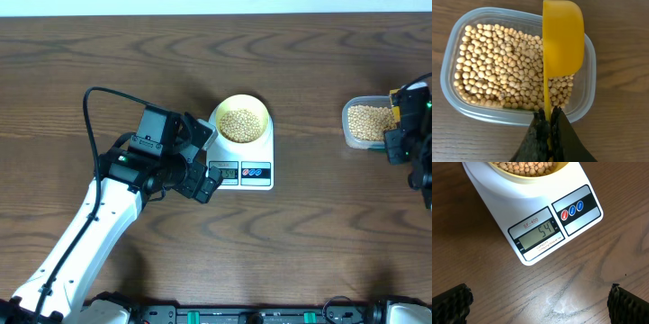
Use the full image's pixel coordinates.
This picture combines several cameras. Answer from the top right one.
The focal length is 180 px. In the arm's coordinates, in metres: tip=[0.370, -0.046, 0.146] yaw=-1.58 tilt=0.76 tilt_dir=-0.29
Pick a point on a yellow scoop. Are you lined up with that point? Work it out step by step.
Yellow scoop: pixel (561, 35)
Where the gripper would land, going straight down: (543, 127)
Offset right in the image: about 0.011 m
Offset up in the image: about 0.056 m
Image right, in the arm's axes = (cos(yaw), sin(yaw)) = (cos(-1.58), sin(-1.58)) = (-0.009, -1.000)
Image up, in the arm's axes = (-sin(yaw), cos(yaw)) = (1.000, -0.009)
Move = offset right * image right + offset up * image up = 0.011 * (-0.009, -1.000) + 0.056 * (1.000, -0.009) = (0.056, -0.012) m
Target = tip + move = (0.370, -0.046) + (0.056, -0.012) = (0.426, -0.058) m
Distance to move = sqrt(0.056^2 + (-0.012)^2) = 0.057 m
Lined up (within 0.02 m)? 0.057 >= 0.02, so no
